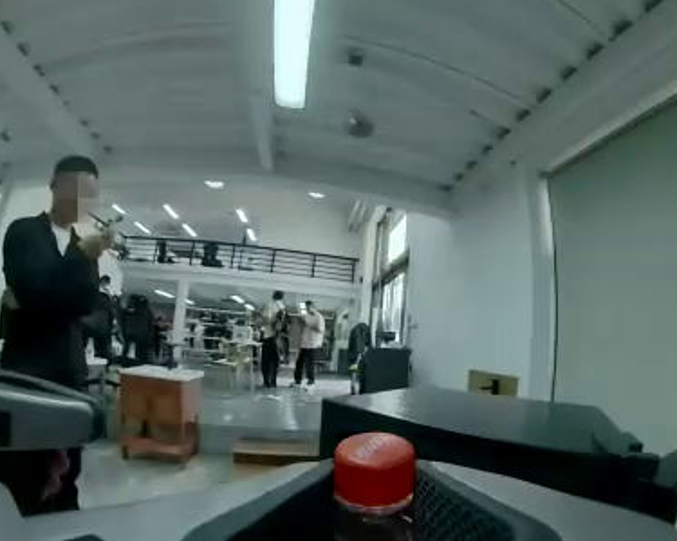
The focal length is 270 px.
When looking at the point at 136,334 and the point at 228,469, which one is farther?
the point at 136,334

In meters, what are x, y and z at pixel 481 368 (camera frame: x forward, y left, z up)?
(1.949, -1.180, -0.785)

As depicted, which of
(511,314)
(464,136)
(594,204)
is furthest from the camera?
(464,136)

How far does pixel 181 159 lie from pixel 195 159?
0.530 feet

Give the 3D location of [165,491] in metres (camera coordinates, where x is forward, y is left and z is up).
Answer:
(1.358, 1.282, -1.441)

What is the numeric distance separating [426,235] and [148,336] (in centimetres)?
353.8

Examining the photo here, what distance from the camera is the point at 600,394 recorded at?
1032mm

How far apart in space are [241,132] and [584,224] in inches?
112.11

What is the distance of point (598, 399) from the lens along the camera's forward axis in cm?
103.2

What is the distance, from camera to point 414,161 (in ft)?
8.460

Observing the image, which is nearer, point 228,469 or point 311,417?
point 228,469

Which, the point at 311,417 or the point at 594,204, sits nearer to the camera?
the point at 594,204

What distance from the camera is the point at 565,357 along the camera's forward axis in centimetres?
135.7

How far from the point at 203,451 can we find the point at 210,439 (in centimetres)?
15.7

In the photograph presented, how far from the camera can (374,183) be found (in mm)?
2820

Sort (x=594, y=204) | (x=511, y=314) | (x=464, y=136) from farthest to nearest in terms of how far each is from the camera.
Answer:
(x=464, y=136), (x=511, y=314), (x=594, y=204)

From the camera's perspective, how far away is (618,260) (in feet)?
3.669

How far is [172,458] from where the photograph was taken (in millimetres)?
1808

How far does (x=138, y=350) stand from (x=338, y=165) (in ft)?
9.405

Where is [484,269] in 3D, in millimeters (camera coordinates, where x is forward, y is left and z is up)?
(2182, -1262, 47)

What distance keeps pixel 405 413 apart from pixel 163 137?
10.599 ft

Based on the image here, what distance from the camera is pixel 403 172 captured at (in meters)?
2.781

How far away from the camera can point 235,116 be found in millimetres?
2256
